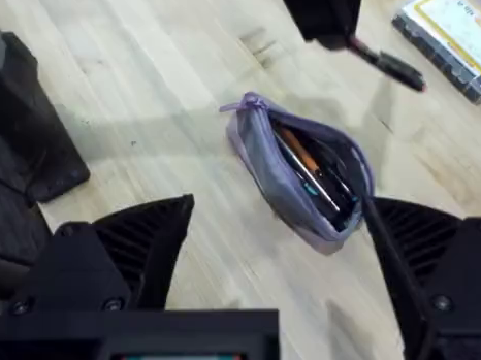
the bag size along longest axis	208 mm
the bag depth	451 mm
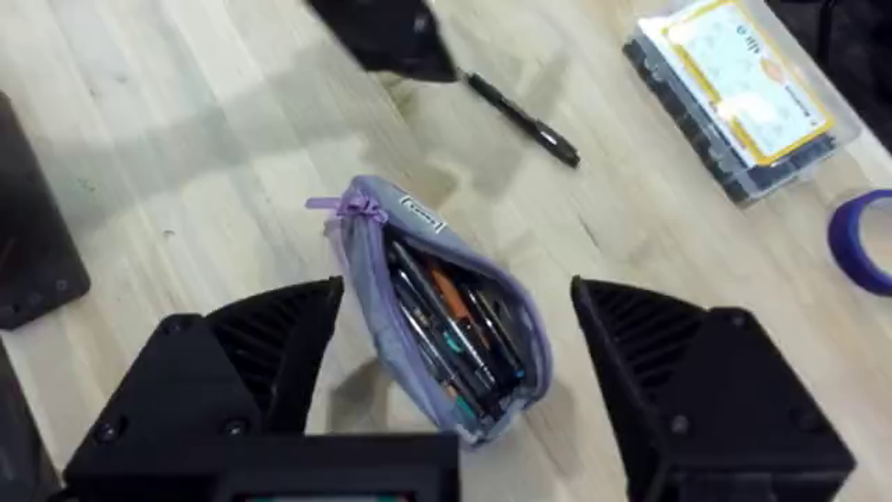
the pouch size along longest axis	205 mm
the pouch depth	350 mm
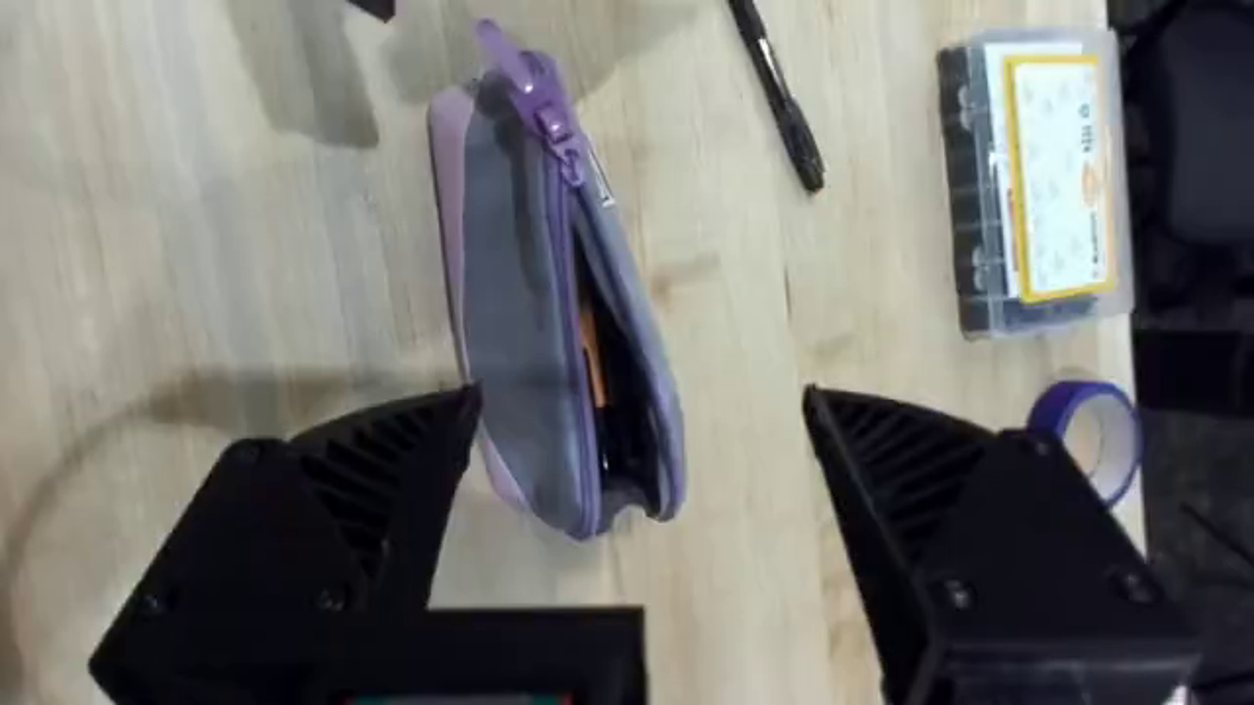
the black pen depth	426 mm
